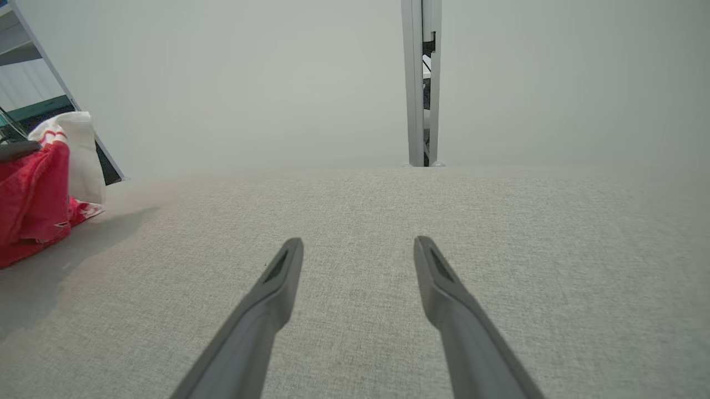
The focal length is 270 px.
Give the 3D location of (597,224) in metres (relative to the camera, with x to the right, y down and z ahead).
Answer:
(0.202, 0.003, 0.222)

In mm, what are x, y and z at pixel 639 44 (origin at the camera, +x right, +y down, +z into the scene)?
(481, -297, 430)

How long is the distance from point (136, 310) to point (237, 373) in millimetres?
213

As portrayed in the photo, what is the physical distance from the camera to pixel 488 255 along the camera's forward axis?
0.206 meters

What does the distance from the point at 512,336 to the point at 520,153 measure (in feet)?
1.833

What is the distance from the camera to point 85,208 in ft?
1.217

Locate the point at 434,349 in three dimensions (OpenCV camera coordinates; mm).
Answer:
(45, 73, 154)

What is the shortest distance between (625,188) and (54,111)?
198.4cm

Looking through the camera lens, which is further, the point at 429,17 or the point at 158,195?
the point at 429,17

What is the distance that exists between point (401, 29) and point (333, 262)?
1.644 ft

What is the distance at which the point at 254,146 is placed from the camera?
734 millimetres

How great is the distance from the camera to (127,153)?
2.842 feet

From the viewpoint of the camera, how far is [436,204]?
0.274 meters

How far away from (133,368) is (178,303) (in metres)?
0.050

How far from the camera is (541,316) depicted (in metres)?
0.161

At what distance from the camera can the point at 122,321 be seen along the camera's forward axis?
20.3 centimetres

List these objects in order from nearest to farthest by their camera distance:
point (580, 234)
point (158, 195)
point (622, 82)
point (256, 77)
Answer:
point (580, 234)
point (158, 195)
point (622, 82)
point (256, 77)

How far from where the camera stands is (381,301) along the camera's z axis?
0.604 ft

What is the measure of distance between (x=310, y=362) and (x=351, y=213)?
0.153m

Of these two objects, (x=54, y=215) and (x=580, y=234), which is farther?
(x=54, y=215)

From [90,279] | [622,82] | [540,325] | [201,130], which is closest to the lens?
[540,325]

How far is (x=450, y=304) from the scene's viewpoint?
0.248 feet

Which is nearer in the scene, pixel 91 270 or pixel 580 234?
pixel 580 234
